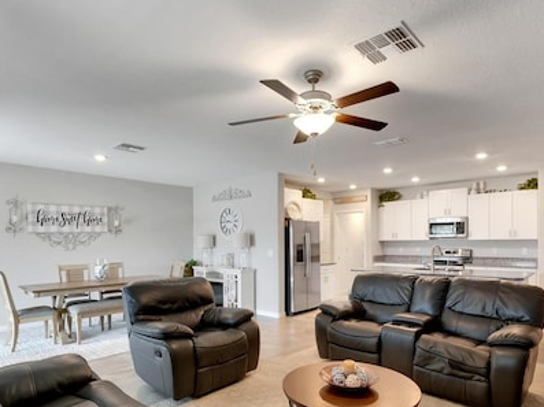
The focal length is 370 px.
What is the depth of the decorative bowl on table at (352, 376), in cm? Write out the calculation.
Edge pixels: (321, 368), (375, 383)
True size ≈ 36.2 cm
Size in the image = √((375 − 321)² + (383 − 368)²) = 56 px
Depth = focal length × true size ÷ size in the image = 370 × 36.2 ÷ 56 = 239.2 cm
